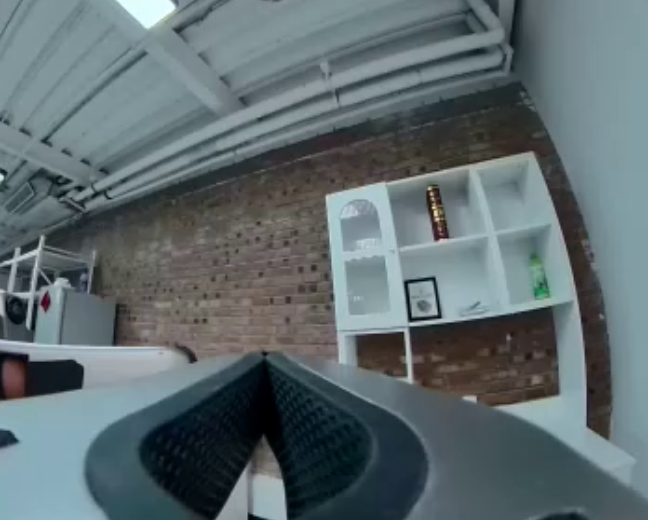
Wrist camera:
Prompt: Please estimate how far the surface at (246, 144) lies from the book at (479, 306). No need to be exact.
Response: around 6 feet

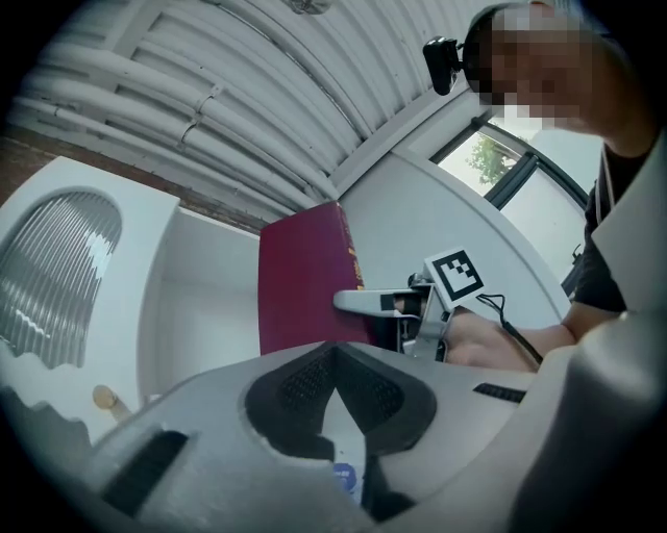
Prompt: Please estimate how far the surface at (460, 193) lies from the surface at (263, 272). No need to be exact.
Response: around 4 feet

